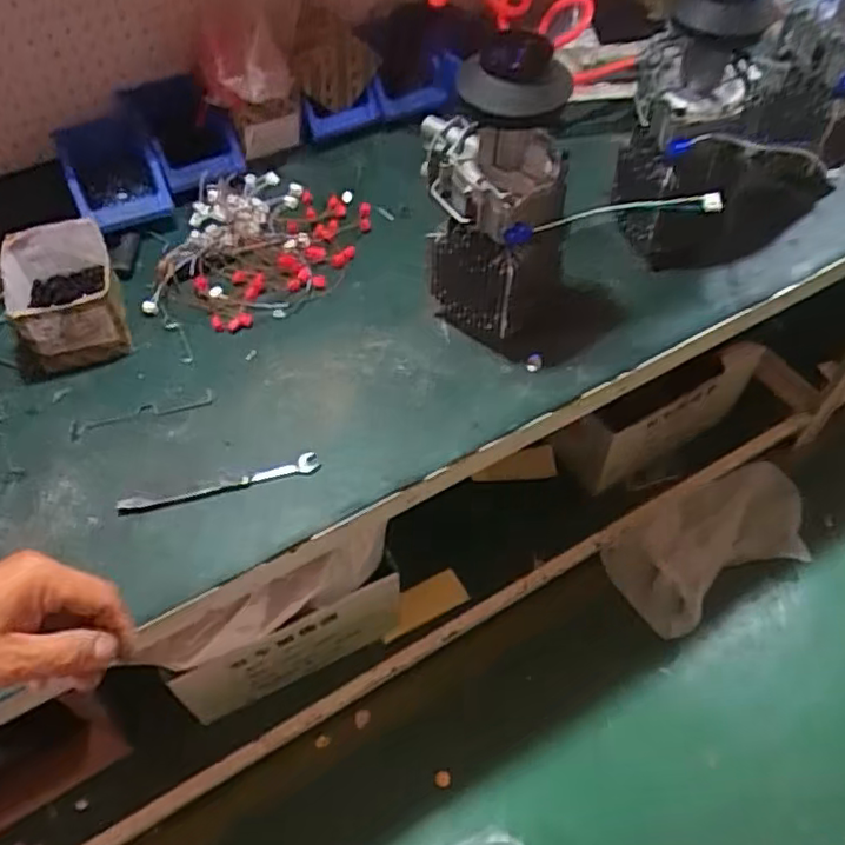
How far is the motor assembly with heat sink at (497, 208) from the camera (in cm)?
79.7
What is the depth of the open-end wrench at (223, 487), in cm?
78.7
